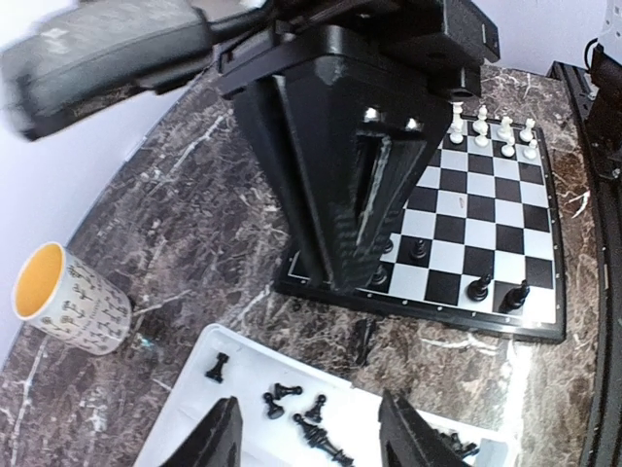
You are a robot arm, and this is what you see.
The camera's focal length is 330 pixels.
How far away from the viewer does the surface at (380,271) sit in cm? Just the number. 29.6
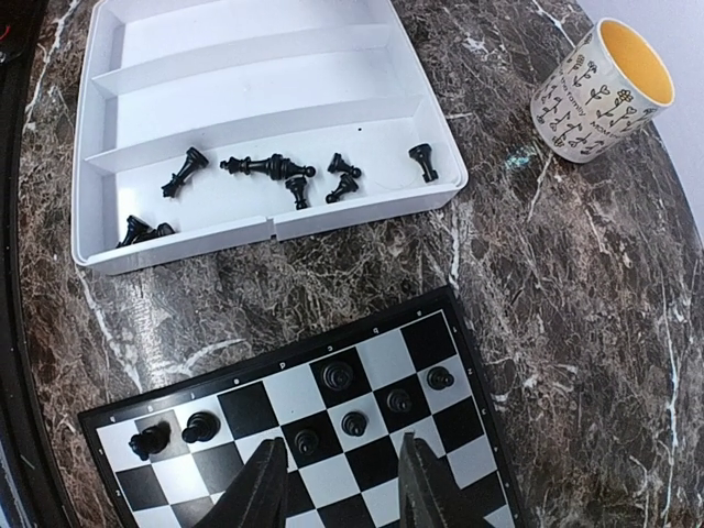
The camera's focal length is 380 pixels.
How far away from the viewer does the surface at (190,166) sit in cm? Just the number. 25.1
